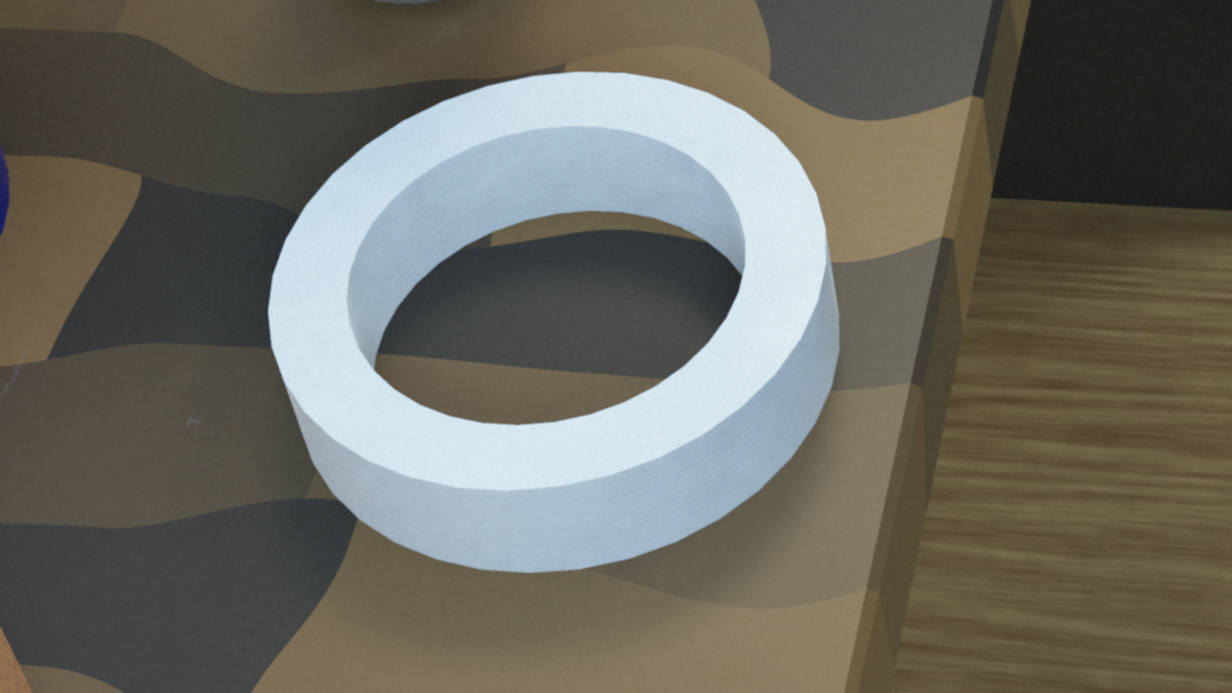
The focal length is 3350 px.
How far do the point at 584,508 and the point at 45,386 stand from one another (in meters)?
0.126

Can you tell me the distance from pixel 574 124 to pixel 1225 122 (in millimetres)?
907

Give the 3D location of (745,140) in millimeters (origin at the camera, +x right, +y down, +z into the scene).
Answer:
(25, -40, 642)

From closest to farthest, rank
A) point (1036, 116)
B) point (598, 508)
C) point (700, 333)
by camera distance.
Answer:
point (598, 508) < point (700, 333) < point (1036, 116)

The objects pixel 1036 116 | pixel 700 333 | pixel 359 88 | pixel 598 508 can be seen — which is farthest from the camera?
pixel 1036 116

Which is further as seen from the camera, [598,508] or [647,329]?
[647,329]

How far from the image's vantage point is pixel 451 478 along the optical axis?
597 mm

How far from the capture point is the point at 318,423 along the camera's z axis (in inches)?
24.04

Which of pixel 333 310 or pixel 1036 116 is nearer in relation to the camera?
pixel 333 310

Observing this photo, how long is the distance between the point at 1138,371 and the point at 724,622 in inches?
36.53

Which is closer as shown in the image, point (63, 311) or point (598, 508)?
point (598, 508)

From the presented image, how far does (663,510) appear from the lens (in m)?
0.603

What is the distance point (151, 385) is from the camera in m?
0.657

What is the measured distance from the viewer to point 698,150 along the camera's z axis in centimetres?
64.2

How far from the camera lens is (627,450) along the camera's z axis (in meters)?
0.595

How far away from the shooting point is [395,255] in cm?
65.4

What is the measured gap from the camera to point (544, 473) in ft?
1.950

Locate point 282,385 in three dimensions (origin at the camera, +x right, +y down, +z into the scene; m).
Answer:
(-0.065, 0.008, 0.651)

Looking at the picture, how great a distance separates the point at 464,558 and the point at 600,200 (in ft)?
0.297

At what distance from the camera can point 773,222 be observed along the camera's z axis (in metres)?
0.626

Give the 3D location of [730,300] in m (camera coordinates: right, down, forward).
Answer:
(0.022, -0.009, 0.648)
